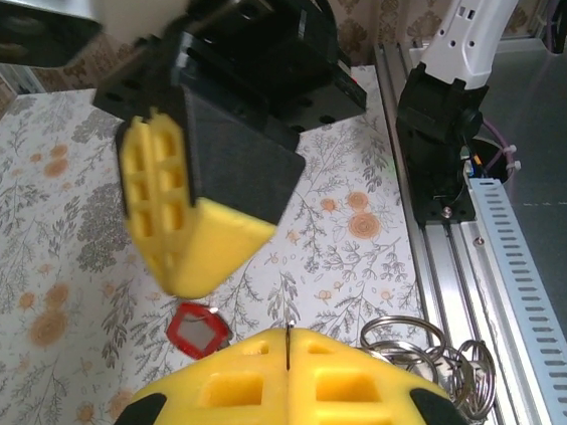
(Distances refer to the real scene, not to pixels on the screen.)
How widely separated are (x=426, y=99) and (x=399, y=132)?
0.100 metres

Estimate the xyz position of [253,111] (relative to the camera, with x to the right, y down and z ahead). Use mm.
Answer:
(-11, -38, 147)

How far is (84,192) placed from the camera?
589mm

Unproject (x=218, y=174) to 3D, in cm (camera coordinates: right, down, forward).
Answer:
(-2.1, -1.2, 12.5)

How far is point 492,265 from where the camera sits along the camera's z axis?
447 mm

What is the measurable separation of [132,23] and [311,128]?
8.0 cm

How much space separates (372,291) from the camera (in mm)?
444

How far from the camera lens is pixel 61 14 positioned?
11.1 cm

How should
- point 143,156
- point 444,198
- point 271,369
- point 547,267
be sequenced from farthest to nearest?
1. point 444,198
2. point 547,267
3. point 143,156
4. point 271,369

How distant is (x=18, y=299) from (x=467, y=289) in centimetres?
54.0

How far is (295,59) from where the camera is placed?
13.3 cm

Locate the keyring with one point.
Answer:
(427, 349)

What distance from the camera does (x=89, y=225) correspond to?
1.800 feet

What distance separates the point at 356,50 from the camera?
0.744 meters

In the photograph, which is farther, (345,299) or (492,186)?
(492,186)

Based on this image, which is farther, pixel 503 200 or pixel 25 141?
pixel 25 141

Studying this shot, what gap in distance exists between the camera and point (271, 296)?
1.489 ft

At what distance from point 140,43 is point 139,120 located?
3.9 cm
